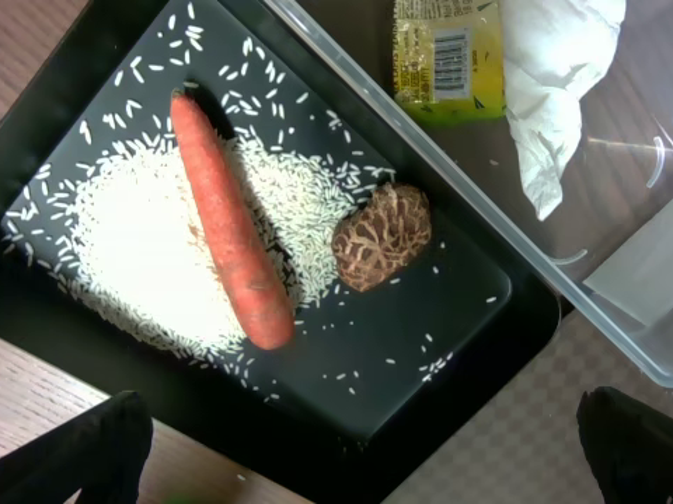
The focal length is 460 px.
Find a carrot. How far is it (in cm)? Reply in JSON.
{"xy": [253, 286], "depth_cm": 22.9}
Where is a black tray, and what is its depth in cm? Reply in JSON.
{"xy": [337, 443], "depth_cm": 30.9}
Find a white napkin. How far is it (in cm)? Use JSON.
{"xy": [561, 32], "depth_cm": 21.8}
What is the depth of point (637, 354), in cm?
20.8
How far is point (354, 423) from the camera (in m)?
0.307
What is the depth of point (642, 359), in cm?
20.8
